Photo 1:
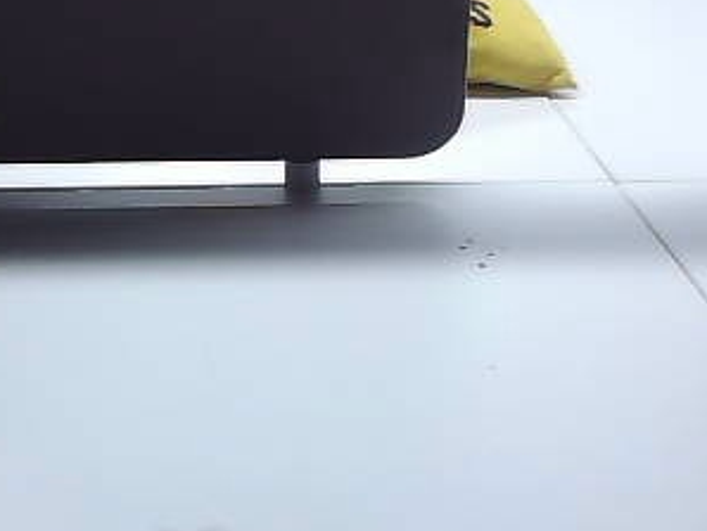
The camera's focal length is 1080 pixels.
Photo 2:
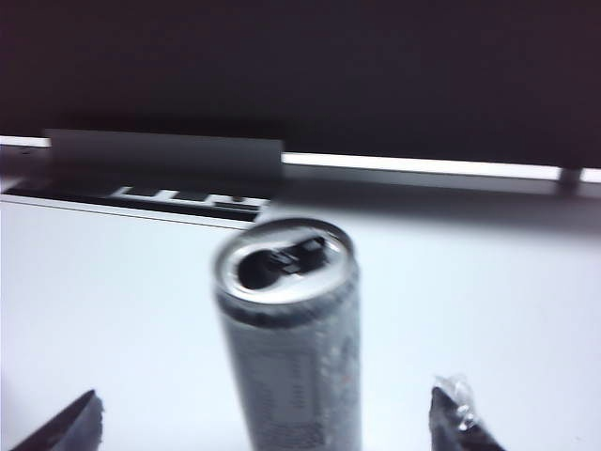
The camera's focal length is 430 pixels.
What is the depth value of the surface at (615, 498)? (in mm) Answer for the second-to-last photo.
approximately 423 mm
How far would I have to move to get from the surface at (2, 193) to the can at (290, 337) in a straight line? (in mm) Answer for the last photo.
approximately 595 mm
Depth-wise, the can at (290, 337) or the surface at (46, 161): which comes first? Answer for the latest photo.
the can at (290, 337)
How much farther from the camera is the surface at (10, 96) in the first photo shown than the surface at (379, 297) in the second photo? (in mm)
296 mm
